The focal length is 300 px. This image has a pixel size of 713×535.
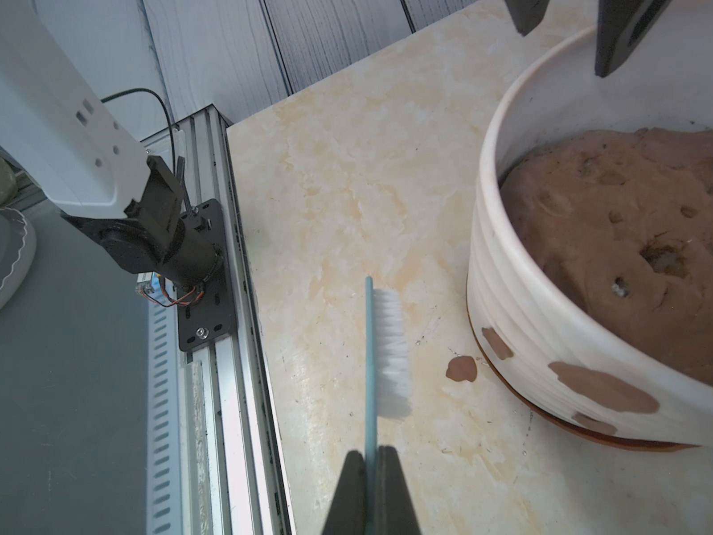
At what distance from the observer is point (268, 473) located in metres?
0.276

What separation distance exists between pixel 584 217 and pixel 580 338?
9.0cm

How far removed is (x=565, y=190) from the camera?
180 mm

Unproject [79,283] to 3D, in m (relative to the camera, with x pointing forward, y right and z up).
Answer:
(0.448, -0.405, -0.023)

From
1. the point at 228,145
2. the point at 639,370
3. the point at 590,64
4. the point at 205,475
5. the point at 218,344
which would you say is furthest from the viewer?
the point at 228,145

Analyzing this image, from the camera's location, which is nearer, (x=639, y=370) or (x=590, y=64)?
(x=639, y=370)

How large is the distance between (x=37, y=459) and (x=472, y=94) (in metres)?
0.664

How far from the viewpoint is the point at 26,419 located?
374 mm

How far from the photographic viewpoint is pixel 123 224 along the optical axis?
0.886 feet

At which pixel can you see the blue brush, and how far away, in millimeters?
[388,361], 108 millimeters

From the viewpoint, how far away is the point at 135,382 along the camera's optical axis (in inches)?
13.92

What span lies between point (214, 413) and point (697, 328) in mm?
377

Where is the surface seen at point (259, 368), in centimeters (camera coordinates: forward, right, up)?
(32.2, -10.4, -10.2)

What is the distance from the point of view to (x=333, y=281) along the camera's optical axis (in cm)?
33.8

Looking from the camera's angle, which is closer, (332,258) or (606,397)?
(606,397)

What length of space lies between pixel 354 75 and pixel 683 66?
0.405 meters

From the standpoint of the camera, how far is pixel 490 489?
223 mm

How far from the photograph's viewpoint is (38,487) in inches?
12.99
